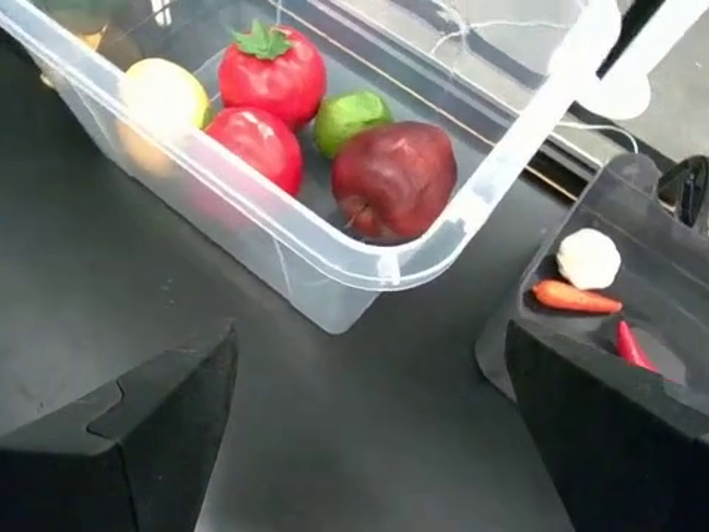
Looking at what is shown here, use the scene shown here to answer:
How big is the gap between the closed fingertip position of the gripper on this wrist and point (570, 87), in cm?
14.5

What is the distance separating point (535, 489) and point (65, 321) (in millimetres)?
284

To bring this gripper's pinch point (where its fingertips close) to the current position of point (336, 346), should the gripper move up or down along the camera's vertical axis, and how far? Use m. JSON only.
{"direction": "down", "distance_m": 0.030}

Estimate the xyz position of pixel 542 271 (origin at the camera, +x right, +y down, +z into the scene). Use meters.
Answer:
(0.124, 0.003, 0.322)

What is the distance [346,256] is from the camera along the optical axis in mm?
150

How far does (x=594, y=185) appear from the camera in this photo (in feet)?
0.867

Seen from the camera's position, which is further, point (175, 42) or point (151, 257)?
point (175, 42)

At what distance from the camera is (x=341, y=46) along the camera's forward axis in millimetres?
381

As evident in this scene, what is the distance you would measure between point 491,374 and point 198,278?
0.185 metres

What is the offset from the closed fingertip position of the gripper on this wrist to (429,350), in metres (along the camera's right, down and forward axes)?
(0.038, 0.034, 0.187)

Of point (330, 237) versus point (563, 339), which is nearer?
point (563, 339)

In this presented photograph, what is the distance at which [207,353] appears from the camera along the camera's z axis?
85 millimetres

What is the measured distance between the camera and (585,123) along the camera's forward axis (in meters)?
1.568

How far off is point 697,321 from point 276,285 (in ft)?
0.915

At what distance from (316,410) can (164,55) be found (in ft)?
0.921

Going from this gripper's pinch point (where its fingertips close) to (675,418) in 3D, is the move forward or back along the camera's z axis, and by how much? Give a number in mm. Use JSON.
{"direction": "back", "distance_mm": 45}

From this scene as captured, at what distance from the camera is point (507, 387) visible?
283 mm

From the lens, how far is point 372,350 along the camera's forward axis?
11.49 inches

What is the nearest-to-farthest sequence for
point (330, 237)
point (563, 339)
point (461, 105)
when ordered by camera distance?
point (563, 339) < point (330, 237) < point (461, 105)

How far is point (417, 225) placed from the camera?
0.281 metres

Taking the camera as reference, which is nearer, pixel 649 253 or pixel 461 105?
pixel 649 253

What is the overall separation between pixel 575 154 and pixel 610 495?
32.4cm

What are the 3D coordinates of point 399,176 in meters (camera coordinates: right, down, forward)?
(0.025, -0.049, 0.267)

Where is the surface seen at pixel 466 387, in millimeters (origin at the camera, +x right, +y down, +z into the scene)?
(66, 73, 290)

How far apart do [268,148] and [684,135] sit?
180.3 centimetres

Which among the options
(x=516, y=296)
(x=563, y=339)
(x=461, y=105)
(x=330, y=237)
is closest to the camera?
(x=563, y=339)

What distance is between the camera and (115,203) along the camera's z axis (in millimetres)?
308
